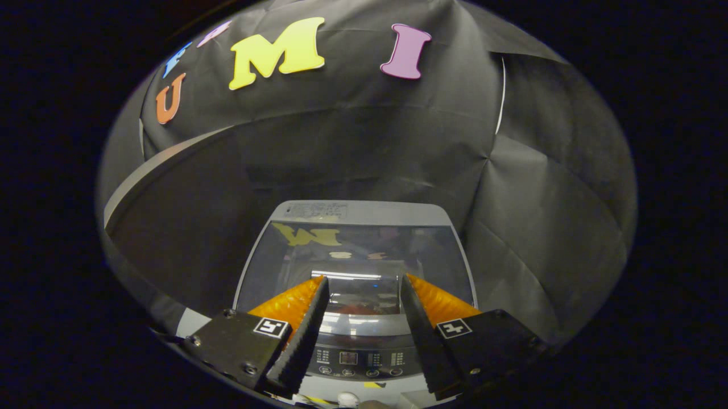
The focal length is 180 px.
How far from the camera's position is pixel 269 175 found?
0.633m

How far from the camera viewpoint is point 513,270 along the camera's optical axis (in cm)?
43.1

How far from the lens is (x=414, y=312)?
9.7cm

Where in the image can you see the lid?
(355, 255)

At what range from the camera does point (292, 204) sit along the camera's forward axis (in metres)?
0.337

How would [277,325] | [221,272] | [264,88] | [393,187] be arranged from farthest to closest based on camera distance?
[393,187]
[264,88]
[221,272]
[277,325]

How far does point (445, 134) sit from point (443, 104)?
129mm

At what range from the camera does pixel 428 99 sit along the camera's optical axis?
0.497 m

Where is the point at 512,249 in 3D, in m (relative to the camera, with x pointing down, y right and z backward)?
(0.161, 0.469, -0.445)

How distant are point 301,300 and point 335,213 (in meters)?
0.219

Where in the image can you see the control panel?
(358, 358)

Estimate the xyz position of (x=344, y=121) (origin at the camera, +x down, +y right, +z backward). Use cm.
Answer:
(-32.5, -8.0, -54.1)

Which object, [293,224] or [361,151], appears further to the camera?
[361,151]

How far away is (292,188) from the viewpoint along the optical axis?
68.8 cm

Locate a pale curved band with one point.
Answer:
[156, 160]

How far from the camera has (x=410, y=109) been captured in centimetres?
52.8

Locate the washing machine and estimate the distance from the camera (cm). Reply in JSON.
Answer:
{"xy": [364, 213], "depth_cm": 31.1}

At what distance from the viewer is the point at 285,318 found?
0.077m

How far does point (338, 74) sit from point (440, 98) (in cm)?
34.9

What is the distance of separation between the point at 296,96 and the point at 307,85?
5.5 centimetres

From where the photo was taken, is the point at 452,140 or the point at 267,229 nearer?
the point at 267,229
